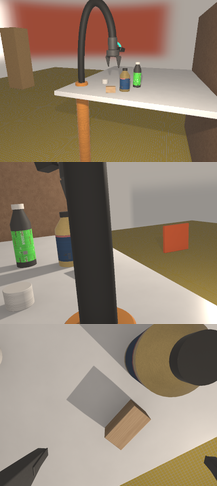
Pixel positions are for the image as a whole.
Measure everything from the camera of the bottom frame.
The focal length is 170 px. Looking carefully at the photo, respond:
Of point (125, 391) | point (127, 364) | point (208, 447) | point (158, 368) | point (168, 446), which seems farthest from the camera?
point (208, 447)

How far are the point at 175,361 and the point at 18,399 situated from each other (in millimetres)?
222

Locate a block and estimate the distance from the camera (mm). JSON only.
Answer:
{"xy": [126, 424], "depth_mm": 214}

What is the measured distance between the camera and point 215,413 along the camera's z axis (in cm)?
24.6

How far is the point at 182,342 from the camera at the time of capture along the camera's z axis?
0.298 ft

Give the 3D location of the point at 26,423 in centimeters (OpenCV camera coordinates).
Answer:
(-12.2, 2.8, 25.0)

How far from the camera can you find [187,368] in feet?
0.305

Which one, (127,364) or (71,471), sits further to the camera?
(71,471)

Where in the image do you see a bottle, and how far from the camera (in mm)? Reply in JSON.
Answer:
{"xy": [172, 358], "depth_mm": 99}

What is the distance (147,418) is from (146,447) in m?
0.070

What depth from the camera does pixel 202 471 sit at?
1.103 meters

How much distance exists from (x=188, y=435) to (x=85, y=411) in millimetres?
160

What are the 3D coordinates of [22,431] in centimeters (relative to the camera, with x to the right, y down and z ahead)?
(-13.1, 4.0, 25.4)

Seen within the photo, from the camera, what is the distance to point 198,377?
0.309 ft

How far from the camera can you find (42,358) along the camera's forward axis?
0.225 meters

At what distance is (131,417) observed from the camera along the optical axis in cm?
21.1

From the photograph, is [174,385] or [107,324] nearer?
[174,385]

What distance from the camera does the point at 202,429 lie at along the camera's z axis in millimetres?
253

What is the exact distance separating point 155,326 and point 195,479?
126.6cm
